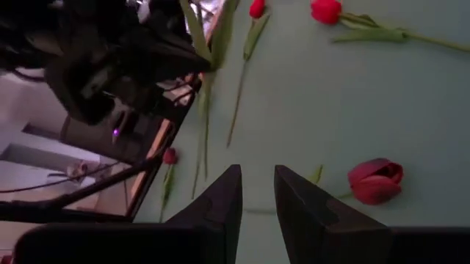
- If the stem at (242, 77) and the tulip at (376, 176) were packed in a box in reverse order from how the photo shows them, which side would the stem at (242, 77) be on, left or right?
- Right
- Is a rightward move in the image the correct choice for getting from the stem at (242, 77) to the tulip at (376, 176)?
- Yes
